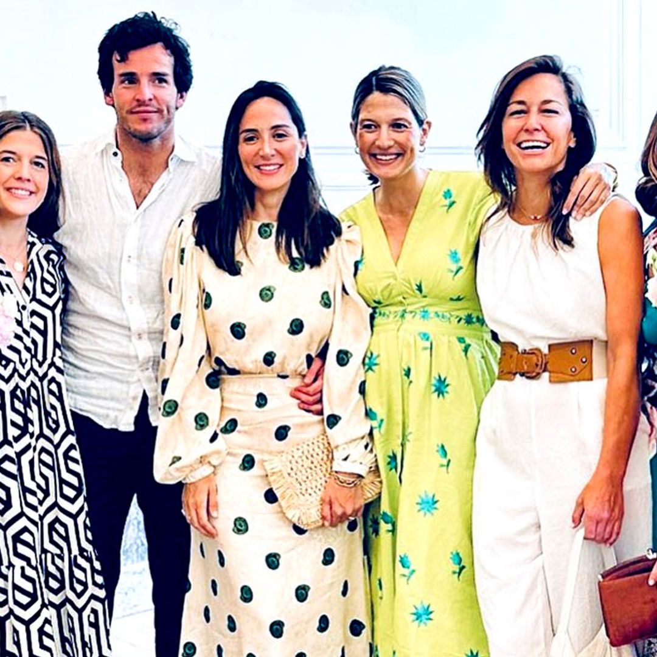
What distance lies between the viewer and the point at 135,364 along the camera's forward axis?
238 cm

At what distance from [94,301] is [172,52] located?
1.95 feet

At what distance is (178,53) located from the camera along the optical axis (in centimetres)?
248

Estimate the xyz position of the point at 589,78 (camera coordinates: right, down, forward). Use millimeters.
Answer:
(940, -900, 3916)

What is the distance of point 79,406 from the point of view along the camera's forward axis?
241 centimetres

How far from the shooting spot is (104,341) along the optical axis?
239 cm

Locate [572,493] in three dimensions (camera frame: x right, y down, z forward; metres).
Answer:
(0.46, 0.31, 2.05)

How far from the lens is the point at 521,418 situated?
2096 mm

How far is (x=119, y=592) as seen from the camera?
3627mm

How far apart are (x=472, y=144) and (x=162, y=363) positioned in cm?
189

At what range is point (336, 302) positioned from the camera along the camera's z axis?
89.8 inches

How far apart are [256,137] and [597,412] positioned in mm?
887

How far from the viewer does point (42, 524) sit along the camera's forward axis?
7.29 feet

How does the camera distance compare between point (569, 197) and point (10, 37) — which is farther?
point (10, 37)

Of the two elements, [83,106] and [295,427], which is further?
[83,106]

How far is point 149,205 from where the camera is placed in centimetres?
240

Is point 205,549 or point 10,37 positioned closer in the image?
point 205,549

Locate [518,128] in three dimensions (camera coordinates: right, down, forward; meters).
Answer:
(0.37, -0.39, 2.10)

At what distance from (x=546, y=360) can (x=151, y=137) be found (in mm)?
994

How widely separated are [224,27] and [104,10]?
40 centimetres

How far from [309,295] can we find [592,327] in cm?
58
